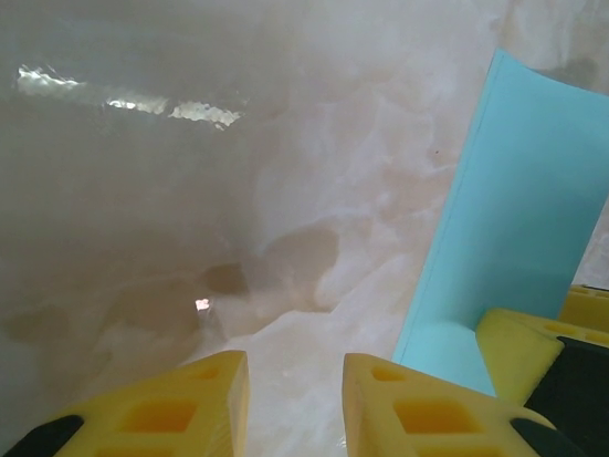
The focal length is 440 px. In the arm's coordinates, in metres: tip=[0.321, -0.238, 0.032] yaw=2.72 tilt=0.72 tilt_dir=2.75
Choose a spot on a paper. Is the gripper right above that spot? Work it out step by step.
Paper: at (542, 157)
Where the gripper would land: (249, 331)
Error right in the picture ≈ 0.144 m
Error up in the picture ≈ 0.016 m
Picture right, in the arm's axes = (cos(yaw), sin(yaw)) = (cos(2.72), sin(2.72)) = (-0.912, 0.409)
Picture up, in the arm's axes = (-sin(yaw), cos(yaw)) = (-0.409, -0.912)
Move = error right × picture right + error up × picture up = 0.144 × (-0.912, 0.409) + 0.016 × (-0.409, -0.912) = (-0.138, 0.044) m
Goal = tip + move = (0.321, -0.238) + (-0.138, 0.044) = (0.183, -0.194) m
Length of the move = √((-0.138)² + 0.044²) = 0.145 m
Lined up (within 0.02 m)? 0.145 ≥ 0.02, so no
